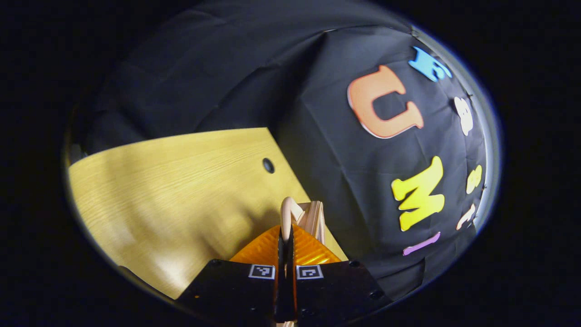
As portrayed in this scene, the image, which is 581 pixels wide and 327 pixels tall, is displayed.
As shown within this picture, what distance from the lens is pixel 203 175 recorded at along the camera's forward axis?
0.688 feet

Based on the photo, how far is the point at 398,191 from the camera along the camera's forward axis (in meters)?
0.431

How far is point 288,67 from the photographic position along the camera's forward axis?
39.8 centimetres

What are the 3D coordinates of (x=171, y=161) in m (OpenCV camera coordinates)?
(-0.179, -0.007, 0.163)

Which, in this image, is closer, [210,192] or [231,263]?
[231,263]

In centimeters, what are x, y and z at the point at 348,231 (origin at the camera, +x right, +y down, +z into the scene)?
(26.7, 34.2, 54.8)

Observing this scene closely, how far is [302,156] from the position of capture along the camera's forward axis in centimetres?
50.9

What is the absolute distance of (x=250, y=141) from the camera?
38.5cm

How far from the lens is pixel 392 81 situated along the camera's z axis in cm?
33.1

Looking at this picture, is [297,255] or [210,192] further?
[210,192]

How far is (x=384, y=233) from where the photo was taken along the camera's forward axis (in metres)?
0.489

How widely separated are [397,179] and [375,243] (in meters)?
0.391

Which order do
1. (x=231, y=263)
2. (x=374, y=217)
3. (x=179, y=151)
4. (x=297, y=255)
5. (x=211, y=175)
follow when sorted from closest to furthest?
(x=231, y=263) < (x=297, y=255) < (x=179, y=151) < (x=211, y=175) < (x=374, y=217)

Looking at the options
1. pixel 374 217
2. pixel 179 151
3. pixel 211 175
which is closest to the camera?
pixel 179 151

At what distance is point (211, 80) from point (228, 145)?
292 millimetres

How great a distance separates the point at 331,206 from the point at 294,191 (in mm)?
188

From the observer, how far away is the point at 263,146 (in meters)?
0.435

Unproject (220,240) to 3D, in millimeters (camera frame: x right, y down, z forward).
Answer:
(-105, 129, 172)

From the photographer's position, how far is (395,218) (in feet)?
1.501

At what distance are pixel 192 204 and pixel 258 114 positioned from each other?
0.451m

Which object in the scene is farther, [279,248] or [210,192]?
[210,192]

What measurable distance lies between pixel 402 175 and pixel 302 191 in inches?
15.60
